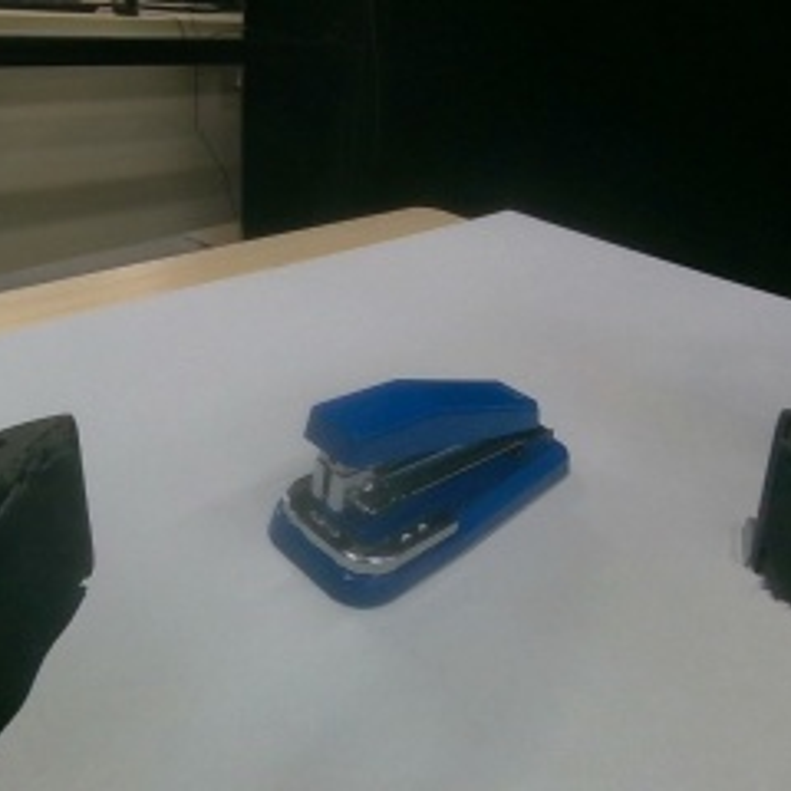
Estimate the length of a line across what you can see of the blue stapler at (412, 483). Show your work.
True span ≈ 7.1 cm
Endpoints: (352, 393), (458, 553)
Span in pixels = √((458 − 352)² + (553 − 393)²) = 192 px
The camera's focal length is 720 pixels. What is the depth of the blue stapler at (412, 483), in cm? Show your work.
Distance from the camera = focal length × true span / span in pixels = 720 × 7.1 / 192 = 26.6 cm
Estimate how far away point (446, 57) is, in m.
1.11
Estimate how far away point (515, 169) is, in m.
1.05
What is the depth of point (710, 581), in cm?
26.5
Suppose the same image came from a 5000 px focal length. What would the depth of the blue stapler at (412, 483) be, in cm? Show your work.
Distance from the camera = focal length × true span / span in pixels = 5000 × 7.1 / 192 = 184.9 cm
